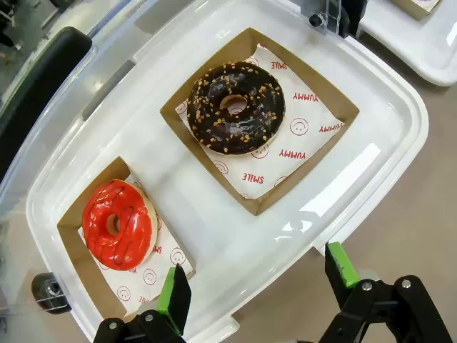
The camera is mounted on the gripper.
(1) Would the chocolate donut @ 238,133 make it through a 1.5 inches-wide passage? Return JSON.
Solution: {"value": false}
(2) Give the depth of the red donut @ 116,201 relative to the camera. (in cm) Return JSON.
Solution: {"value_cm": 24}
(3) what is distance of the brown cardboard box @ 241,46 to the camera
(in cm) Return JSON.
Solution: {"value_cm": 24}
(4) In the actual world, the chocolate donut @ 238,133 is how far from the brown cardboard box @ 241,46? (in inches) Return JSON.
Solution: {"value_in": 4}
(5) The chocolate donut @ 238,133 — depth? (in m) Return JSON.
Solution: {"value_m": 0.22}
